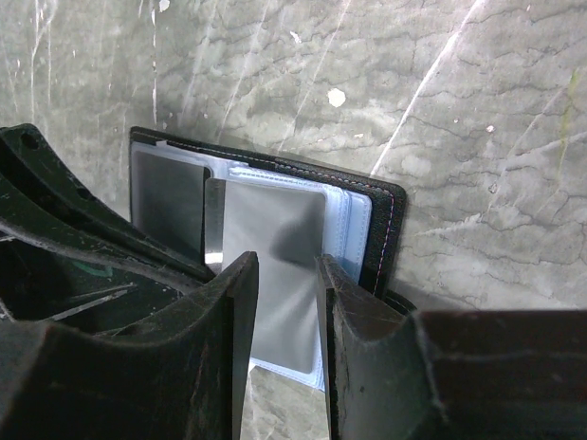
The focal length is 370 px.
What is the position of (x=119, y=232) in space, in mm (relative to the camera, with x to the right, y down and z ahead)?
(-79, 6, 171)

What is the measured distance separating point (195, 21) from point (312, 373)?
174mm

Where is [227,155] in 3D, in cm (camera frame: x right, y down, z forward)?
(-3.0, -2.9, 17.1)

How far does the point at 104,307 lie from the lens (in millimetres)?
168

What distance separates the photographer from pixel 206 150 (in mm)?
178

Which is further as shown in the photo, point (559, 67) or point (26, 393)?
point (559, 67)

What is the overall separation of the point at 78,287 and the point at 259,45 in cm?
13.2

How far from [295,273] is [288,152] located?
0.053 m

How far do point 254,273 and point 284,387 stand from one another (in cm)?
9.2

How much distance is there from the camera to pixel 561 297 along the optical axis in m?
0.109

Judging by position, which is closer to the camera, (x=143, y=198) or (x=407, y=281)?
(x=407, y=281)

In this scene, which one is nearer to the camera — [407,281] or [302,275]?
[407,281]

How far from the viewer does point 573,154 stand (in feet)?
0.327

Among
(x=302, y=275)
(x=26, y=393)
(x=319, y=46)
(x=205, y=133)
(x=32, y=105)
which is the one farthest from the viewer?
(x=32, y=105)

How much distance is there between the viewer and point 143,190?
0.214 meters

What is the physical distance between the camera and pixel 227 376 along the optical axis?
0.085 metres

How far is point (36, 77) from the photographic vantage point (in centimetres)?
29.6

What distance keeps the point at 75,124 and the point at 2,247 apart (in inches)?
6.00

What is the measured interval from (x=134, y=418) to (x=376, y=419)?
3.1cm

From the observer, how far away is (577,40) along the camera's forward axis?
94mm

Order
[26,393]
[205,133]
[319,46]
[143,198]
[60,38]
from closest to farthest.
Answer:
[26,393] → [319,46] → [205,133] → [143,198] → [60,38]

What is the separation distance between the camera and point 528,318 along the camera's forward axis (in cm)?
3.4

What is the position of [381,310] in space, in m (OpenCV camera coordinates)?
(0.021, 0.021, 0.086)
